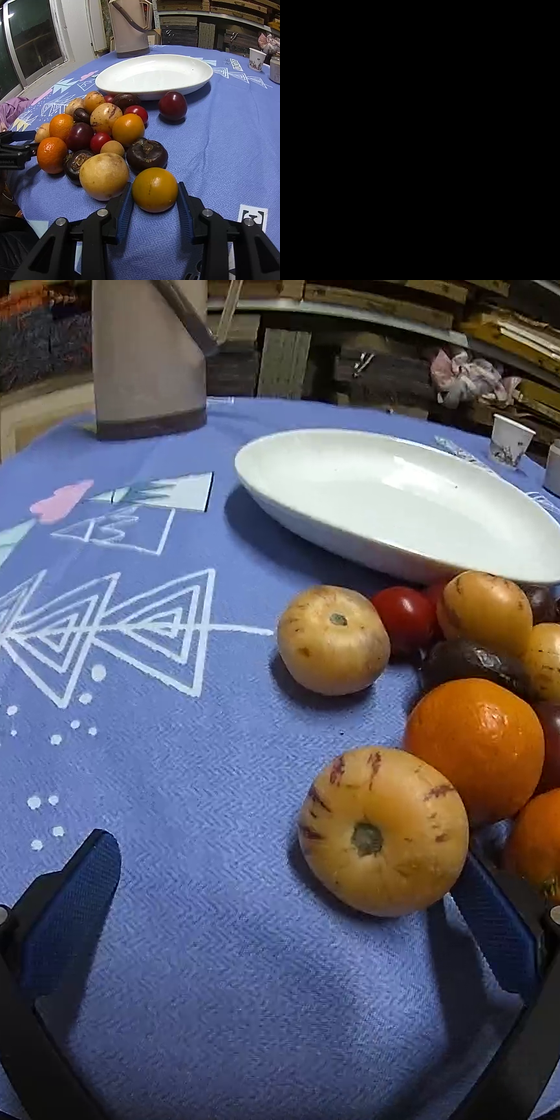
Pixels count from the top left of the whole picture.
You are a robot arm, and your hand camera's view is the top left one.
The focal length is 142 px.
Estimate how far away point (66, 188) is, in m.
0.138
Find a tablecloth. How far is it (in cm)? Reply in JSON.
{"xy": [260, 142], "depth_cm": 15.7}
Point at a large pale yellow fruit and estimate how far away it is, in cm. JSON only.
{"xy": [104, 176], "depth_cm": 10.4}
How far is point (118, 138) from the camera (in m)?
0.155
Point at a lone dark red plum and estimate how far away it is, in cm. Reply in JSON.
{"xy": [172, 105], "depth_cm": 17.5}
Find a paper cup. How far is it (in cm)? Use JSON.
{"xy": [257, 59], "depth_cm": 32.9}
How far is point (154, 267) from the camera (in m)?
0.083
